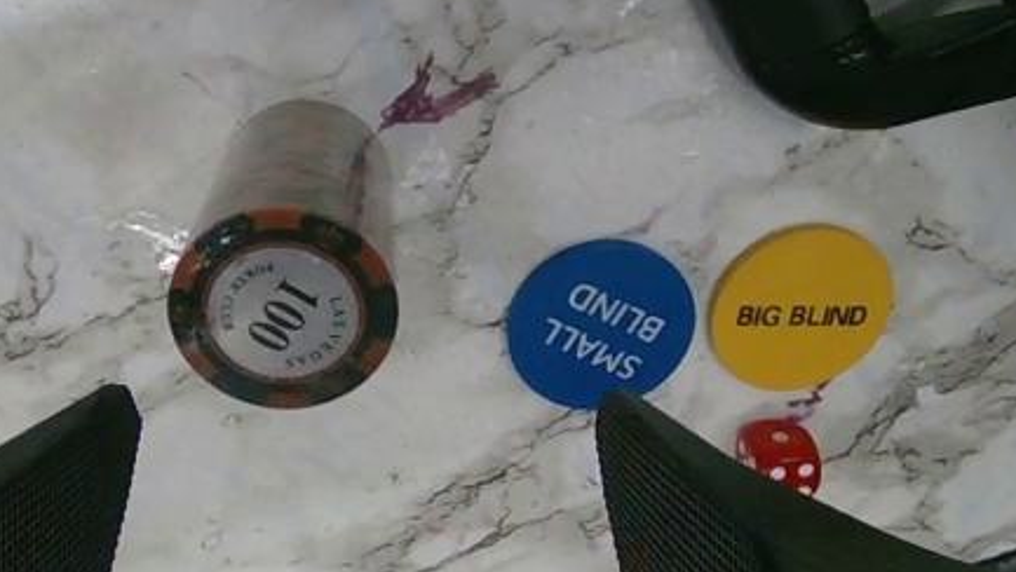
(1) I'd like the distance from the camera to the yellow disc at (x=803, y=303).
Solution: about 23.6 centimetres
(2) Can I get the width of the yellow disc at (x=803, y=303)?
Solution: about 4.7 centimetres
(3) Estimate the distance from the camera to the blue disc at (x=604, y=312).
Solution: about 23.5 centimetres
